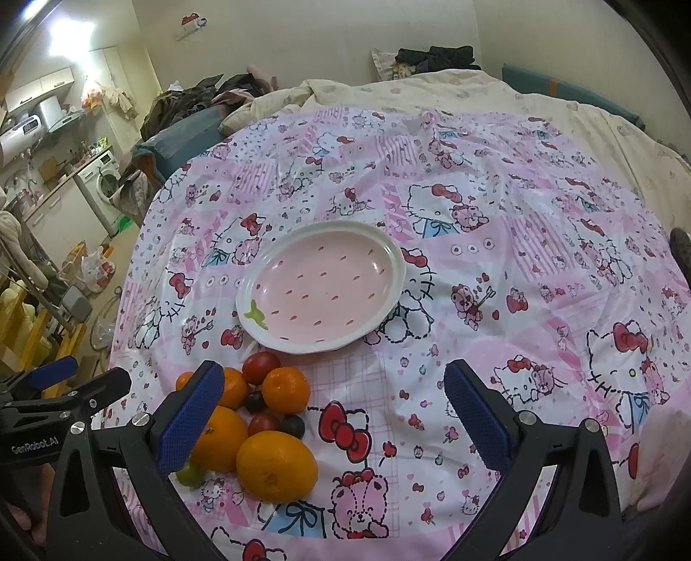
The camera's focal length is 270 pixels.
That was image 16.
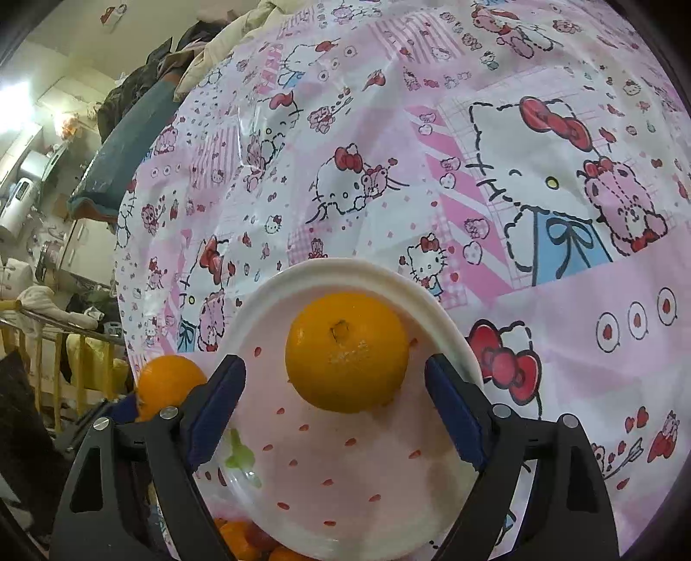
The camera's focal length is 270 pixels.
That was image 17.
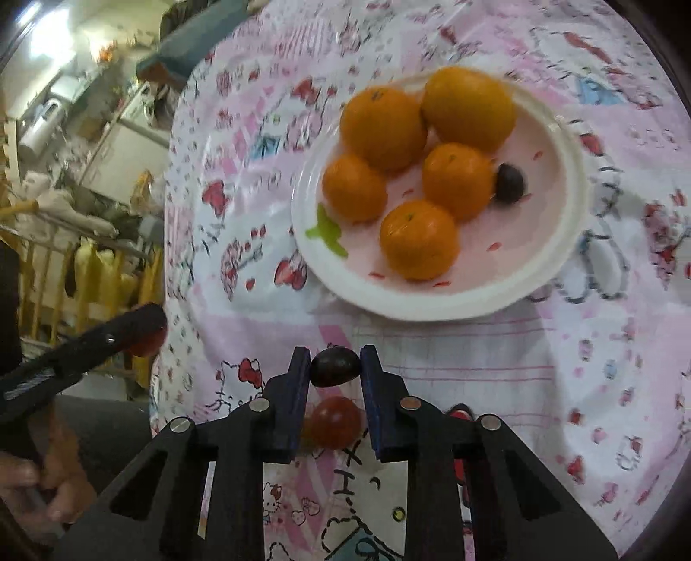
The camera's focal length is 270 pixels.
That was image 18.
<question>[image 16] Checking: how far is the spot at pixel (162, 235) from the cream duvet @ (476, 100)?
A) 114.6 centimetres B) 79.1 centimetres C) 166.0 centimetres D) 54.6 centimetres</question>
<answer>A)</answer>
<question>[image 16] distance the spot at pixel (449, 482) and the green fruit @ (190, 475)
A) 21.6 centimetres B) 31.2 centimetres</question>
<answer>A)</answer>
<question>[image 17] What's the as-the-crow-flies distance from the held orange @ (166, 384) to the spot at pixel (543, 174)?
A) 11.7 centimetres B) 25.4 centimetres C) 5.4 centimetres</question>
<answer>B)</answer>
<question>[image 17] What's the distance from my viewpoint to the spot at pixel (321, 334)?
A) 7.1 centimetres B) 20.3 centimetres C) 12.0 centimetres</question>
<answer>C)</answer>
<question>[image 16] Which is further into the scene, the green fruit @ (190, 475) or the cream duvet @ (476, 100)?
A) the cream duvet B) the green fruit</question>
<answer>A)</answer>
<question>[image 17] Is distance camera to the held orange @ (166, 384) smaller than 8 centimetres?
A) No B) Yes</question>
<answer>A)</answer>
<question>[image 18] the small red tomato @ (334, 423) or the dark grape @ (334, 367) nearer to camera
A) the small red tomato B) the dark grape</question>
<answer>B)</answer>
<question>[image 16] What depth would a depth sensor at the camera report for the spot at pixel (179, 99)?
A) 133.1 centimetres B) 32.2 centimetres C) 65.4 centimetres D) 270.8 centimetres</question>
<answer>C)</answer>
